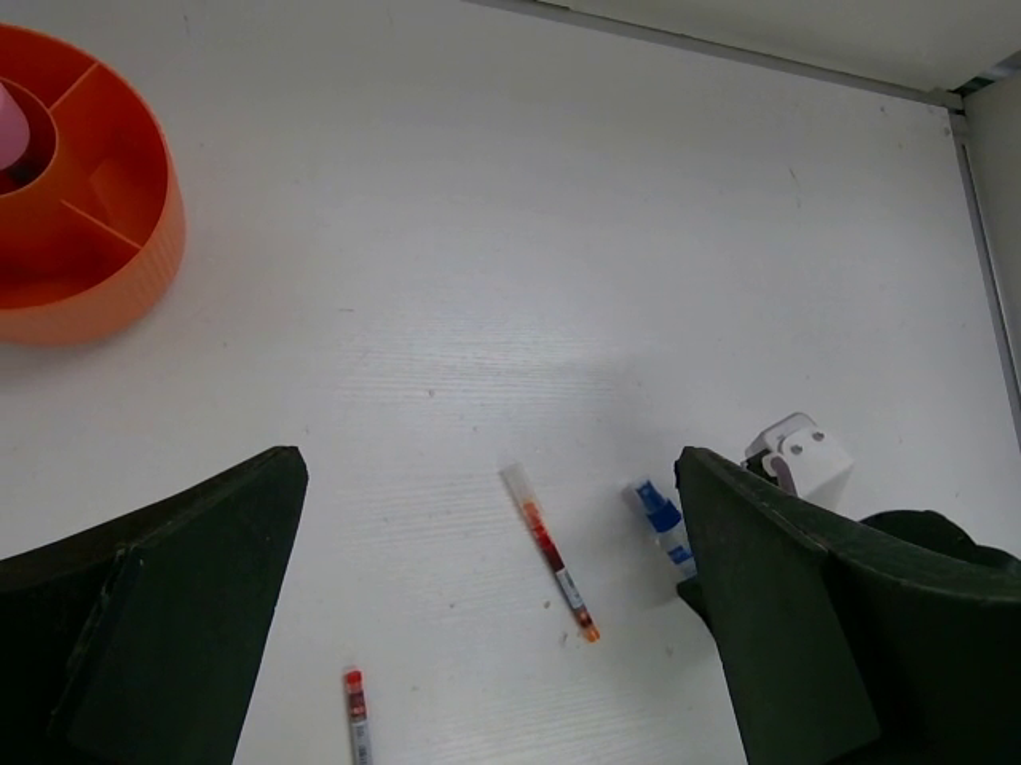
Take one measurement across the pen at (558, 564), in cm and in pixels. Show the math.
Physical size ≈ 13.9 cm
Edge pixels: (509, 466), (596, 639)
Size in the image = √((596 − 509)² + (639 − 466)²) = 194 px
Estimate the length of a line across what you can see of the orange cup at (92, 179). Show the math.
Physical size ≈ 14.6 cm
Edge pixels: (92, 59), (92, 340)
Size in the image = 340 − 59 = 281 px
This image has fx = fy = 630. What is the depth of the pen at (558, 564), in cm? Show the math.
Depth = focal length × physical size ÷ size in the image = 630 × 13.9 ÷ 194 = 45.1 cm
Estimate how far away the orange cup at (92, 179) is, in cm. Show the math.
Depth = focal length × physical size ÷ size in the image = 630 × 14.6 ÷ 281 = 32.7 cm
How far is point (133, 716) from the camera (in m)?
0.084
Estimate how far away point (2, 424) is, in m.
0.353
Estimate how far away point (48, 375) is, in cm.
36.5
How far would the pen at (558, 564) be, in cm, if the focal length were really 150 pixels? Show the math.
Depth = focal length × physical size ÷ size in the image = 150 × 13.9 ÷ 194 = 10.7 cm
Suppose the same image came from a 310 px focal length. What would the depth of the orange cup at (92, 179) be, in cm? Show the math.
Depth = focal length × physical size ÷ size in the image = 310 × 14.6 ÷ 281 = 16.1 cm
